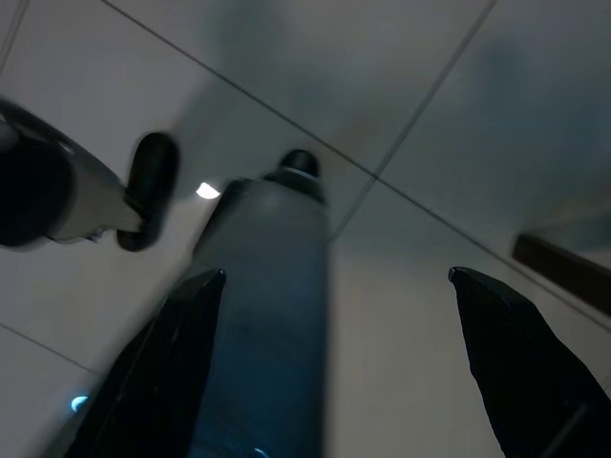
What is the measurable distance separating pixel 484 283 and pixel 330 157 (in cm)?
49.3

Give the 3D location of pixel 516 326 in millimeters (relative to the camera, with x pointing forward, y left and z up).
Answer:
(81, -45, -22)

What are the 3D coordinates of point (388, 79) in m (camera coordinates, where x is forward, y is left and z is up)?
(0.555, -0.121, 0.209)

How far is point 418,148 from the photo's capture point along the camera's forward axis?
0.57 meters

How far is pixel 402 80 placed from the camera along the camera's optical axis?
1.820 feet

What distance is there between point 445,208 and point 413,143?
10.9 cm

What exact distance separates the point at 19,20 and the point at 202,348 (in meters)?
0.66

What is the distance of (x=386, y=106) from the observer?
22.12 inches

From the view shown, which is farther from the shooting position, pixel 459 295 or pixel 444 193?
pixel 444 193

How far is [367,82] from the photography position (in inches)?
21.90

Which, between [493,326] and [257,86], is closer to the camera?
[493,326]

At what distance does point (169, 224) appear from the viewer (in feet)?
1.95

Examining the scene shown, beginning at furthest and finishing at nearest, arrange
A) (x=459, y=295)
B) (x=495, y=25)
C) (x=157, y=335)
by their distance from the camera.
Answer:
(x=495, y=25)
(x=459, y=295)
(x=157, y=335)

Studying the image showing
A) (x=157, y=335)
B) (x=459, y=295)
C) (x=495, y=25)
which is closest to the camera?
(x=157, y=335)

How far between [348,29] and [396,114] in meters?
0.14

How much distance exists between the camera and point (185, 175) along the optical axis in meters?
0.58

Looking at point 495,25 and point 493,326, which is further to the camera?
point 495,25

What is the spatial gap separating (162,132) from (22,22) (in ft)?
0.78

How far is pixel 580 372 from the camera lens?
0.231ft

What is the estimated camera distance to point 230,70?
554 mm

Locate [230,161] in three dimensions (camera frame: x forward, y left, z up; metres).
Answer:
(0.579, 0.110, 0.094)

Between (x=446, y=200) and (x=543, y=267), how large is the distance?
0.546 ft

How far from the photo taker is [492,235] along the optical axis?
59.2cm
